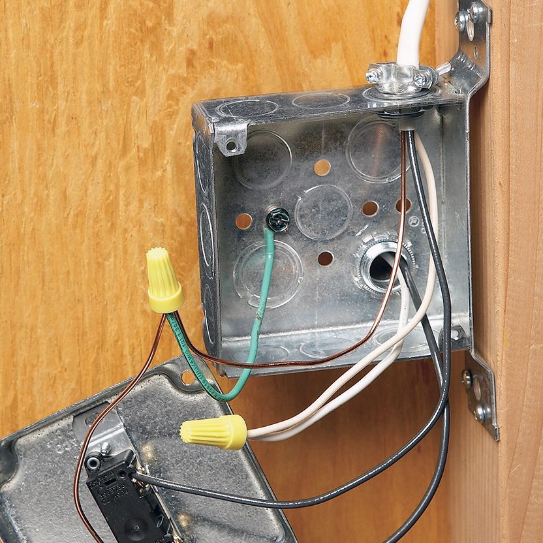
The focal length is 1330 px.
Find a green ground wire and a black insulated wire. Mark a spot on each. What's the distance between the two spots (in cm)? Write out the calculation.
Green ground wire: pixel (253, 335), depth ≈ 54.0 cm
Black insulated wire: pixel (444, 428), depth ≈ 54.2 cm
Gap across the image ≈ 8.6 cm
Depth gap = 54.2 - 54.0 = 0.2 cm
Distance = √(gap across the image² + depth gap²) = √(8.6² + 0.2²) = 8.6 cm
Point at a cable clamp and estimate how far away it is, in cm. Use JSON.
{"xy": [404, 77], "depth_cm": 52.1}
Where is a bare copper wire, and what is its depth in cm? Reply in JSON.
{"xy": [83, 458], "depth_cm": 54.2}
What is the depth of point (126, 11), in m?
0.552
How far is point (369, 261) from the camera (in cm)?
55.8
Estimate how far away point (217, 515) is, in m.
0.561
